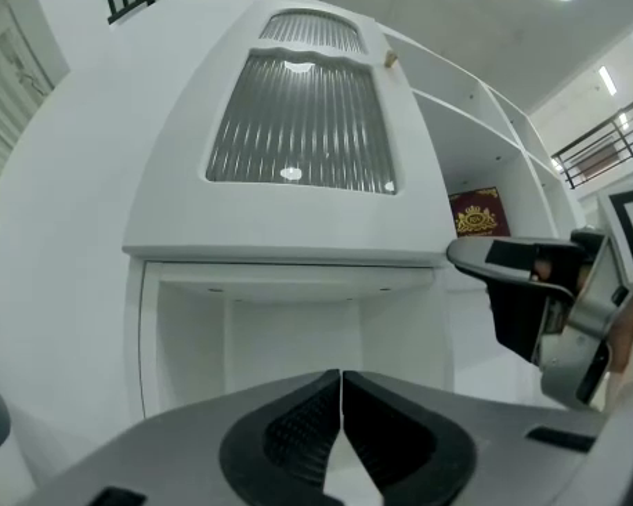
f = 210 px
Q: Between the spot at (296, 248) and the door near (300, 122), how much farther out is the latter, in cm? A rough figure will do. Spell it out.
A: five centimetres
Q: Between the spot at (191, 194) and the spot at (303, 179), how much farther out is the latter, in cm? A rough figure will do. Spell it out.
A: three centimetres
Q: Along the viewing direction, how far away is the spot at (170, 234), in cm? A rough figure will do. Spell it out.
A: fourteen centimetres
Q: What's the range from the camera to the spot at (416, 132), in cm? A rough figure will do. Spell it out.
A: twenty-three centimetres
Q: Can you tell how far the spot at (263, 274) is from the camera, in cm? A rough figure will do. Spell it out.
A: sixteen centimetres
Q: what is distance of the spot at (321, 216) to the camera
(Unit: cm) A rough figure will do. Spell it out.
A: seventeen centimetres
